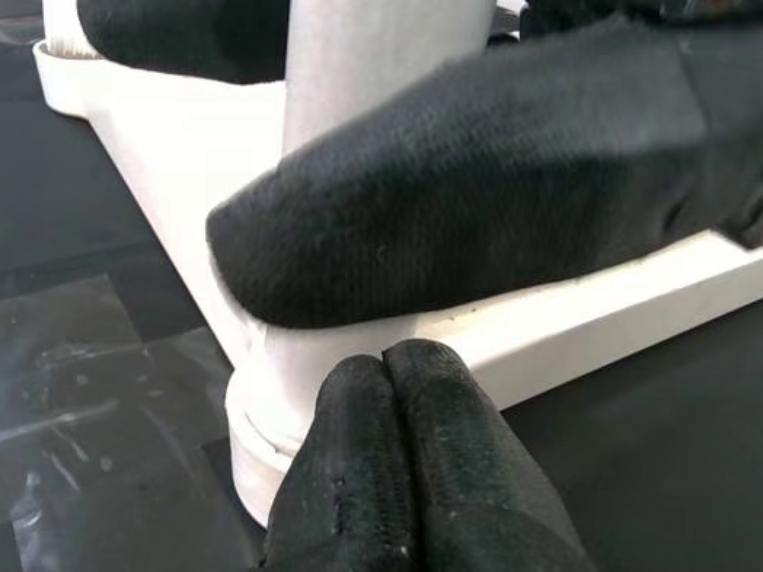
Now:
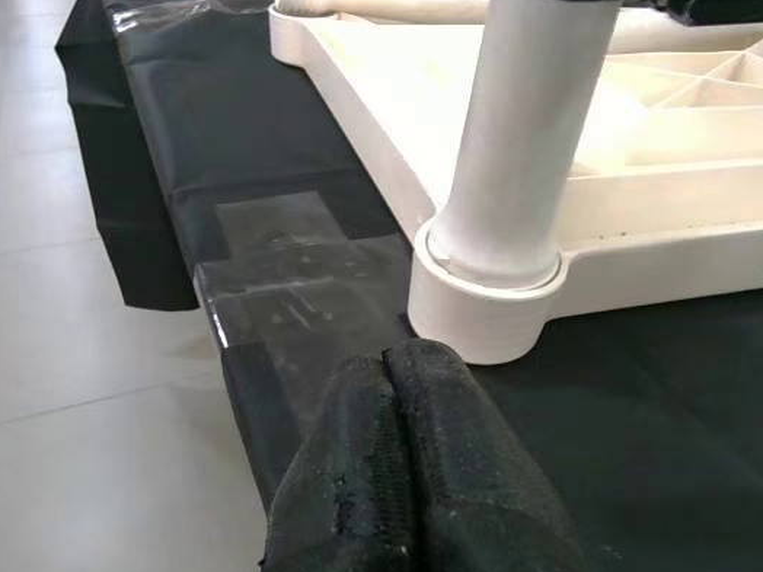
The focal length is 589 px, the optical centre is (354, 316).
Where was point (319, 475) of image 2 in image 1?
on the gripper
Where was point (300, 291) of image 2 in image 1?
[70, 430]
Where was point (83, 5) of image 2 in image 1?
out of view
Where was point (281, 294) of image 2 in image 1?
[43, 438]
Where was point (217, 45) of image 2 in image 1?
out of view
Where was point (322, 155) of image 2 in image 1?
[117, 224]
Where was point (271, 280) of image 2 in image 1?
[31, 417]
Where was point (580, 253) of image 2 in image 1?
hidden
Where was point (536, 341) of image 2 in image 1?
hidden
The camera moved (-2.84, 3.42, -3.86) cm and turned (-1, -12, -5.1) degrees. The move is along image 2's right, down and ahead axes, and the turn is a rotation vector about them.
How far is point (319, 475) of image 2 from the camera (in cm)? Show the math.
In image 1: it moves with the camera, so can't triangulate
Depth ≈ 6.6 cm
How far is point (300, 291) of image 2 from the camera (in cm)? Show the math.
In image 1: (70, 430)
Lens distortion: small
Corrected for the turn = (70, 430) rotated by (1, 12, 5.1) degrees = (203, 393)
Parallax in y = 393 − 291 = 102 px
Pixels from centre = 393 − 316 = 77 px
Depth = (focal length × move down − pixels from centre × move ahead) / parallax = (589 × 3.42 − 77 × (-3.86)) / 102 = (2014.38 − (-297.22)) / 102 = 2311.6 / 102 = 22.7 cm
